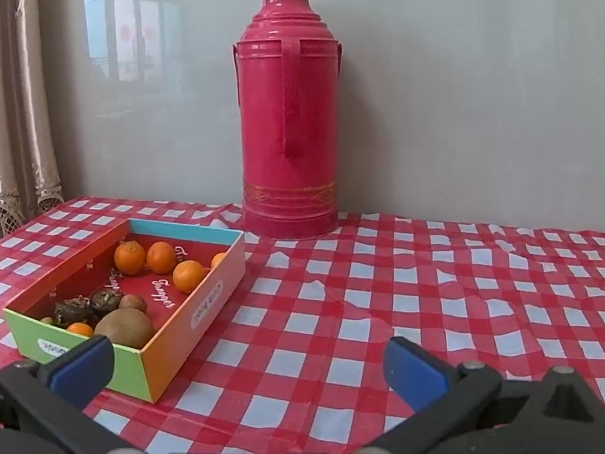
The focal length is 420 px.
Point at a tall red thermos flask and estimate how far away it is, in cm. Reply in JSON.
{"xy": [288, 114], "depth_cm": 51.5}
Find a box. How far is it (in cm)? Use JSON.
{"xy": [171, 355], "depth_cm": 34.0}
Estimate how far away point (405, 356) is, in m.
0.115
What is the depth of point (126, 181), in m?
0.837
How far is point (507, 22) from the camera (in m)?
0.505
